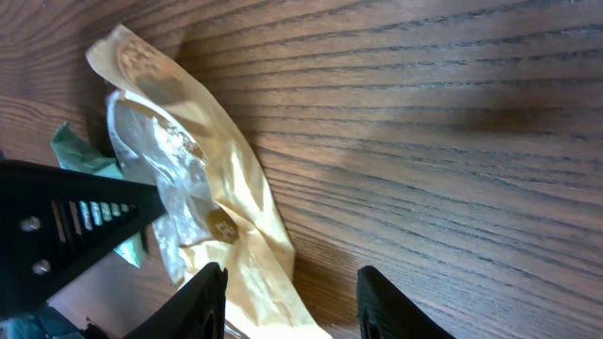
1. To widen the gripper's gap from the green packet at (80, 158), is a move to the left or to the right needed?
right
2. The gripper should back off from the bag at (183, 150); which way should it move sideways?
right
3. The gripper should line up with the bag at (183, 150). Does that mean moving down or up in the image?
up
